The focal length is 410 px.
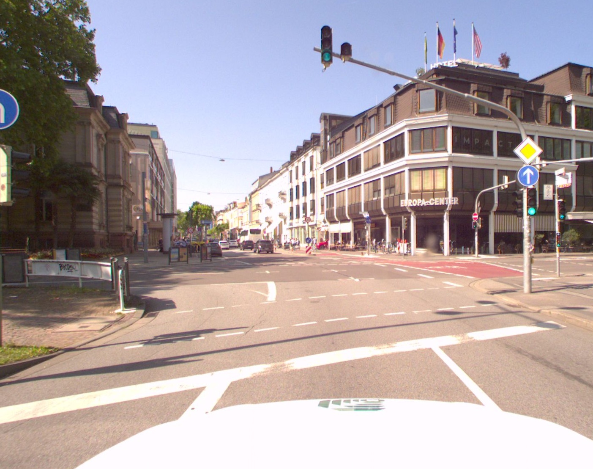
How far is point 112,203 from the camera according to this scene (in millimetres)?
41904

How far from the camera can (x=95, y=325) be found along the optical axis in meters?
8.71

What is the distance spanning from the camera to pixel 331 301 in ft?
34.1

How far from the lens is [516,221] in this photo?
3456cm

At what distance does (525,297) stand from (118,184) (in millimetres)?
39511

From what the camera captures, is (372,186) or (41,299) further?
(372,186)

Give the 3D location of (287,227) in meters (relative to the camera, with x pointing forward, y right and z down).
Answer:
(79.86, -1.23, -1.41)

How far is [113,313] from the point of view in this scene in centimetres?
997

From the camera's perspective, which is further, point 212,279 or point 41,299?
point 212,279

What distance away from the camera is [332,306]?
952 centimetres

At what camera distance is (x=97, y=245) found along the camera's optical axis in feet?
122

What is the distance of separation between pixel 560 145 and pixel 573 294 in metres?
33.8

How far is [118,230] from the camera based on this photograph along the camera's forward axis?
4197 centimetres

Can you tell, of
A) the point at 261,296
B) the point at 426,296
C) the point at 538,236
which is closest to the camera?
the point at 426,296

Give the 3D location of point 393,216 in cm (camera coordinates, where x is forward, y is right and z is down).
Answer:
(3759, 932, -169)

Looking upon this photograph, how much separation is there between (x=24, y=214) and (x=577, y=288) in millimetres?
37569

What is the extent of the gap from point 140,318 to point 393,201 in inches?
1180

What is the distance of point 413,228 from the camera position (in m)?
34.1

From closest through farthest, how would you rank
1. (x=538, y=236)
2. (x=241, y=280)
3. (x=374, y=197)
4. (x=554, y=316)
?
1. (x=554, y=316)
2. (x=241, y=280)
3. (x=538, y=236)
4. (x=374, y=197)

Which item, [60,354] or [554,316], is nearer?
[60,354]

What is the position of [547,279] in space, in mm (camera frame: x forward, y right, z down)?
(14525, 9602, 1691)

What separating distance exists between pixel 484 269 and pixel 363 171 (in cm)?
2572

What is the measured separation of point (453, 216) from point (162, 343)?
110 ft
